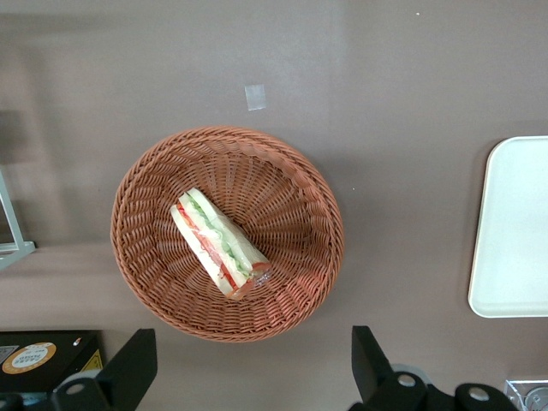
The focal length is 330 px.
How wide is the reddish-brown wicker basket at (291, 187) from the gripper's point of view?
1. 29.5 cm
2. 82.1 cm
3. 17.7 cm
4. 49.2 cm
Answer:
1
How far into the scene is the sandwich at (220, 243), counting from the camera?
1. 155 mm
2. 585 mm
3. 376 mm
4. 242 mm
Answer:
3
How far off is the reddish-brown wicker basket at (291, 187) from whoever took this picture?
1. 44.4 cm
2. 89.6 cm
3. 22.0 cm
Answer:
1
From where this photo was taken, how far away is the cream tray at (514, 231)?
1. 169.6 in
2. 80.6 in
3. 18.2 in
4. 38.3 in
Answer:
3
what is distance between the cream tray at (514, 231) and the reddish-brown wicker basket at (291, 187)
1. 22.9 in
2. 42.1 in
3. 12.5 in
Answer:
3
